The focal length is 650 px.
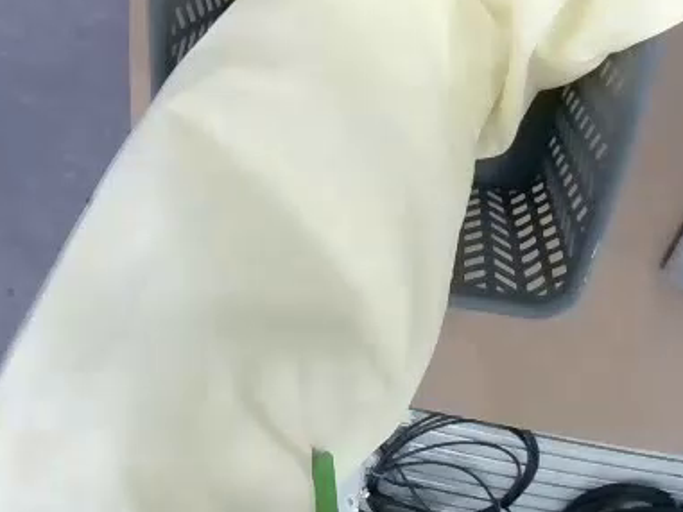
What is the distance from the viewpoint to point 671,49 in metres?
0.358

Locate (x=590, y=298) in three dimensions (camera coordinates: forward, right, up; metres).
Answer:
(0.468, 0.190, -0.030)

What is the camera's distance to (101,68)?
135.6 cm

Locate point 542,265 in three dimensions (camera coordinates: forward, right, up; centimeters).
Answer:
(34.9, 11.2, -0.5)

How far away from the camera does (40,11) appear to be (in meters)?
1.288

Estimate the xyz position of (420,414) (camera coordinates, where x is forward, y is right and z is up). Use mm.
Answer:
(749, 95, -187)

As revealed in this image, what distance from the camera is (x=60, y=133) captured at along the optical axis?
1.468 meters

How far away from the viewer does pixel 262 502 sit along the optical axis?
0.343ft

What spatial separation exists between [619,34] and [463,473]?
668 mm

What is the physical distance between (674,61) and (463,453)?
1.852 feet

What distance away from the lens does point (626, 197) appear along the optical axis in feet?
1.377

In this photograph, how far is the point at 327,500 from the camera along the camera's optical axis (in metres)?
0.116

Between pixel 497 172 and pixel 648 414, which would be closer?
pixel 497 172

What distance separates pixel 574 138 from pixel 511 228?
0.069 meters

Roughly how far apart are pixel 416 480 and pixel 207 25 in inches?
26.14

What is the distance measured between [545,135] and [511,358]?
0.660ft

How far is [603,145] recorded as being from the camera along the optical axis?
0.294 metres

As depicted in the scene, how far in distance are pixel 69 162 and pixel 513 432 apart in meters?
1.252

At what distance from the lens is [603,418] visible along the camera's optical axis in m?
0.538
